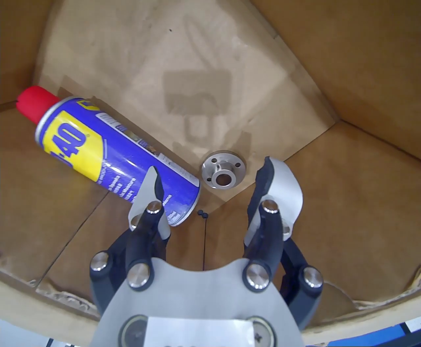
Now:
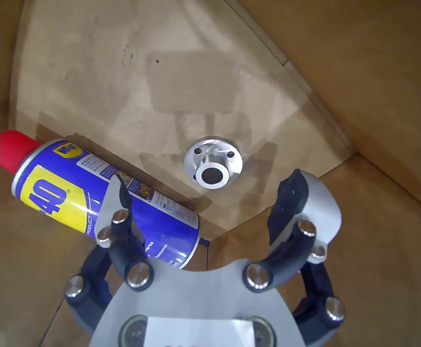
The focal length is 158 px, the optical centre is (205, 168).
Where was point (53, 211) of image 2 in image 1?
[72, 154]
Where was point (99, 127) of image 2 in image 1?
[115, 91]
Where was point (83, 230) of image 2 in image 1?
[95, 179]
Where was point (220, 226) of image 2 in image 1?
[218, 196]
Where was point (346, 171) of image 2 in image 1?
[331, 136]
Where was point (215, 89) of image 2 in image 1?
[218, 57]
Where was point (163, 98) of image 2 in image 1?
[174, 64]
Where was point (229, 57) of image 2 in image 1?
[229, 29]
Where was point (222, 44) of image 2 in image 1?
[224, 18]
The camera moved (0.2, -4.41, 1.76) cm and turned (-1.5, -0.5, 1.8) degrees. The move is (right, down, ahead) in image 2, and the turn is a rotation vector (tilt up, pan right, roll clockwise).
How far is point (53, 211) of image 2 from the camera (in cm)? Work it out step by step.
Match in image 1: (72, 154)
Lens distortion: too large to triangulate
Depth: about 11.2 cm
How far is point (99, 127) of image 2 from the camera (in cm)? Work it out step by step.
Match in image 1: (115, 91)
Lens distortion: small
Without the rotation = (115, 91) rotated by (1.5, 0.5, -1.8) degrees = (113, 89)
Disparity in y = 89 - 127 = -38 px
Pixels from centre = 89 - 168 = -79 px
Depth = (focal length * move down - pixels from centre * move ahead) / disparity = (158 * (-4.41) - (-79) * 1.76) / (-38) = (-696.78 - (-139.04)) / (-38) = -557.74 / (-38) = 14.7 cm
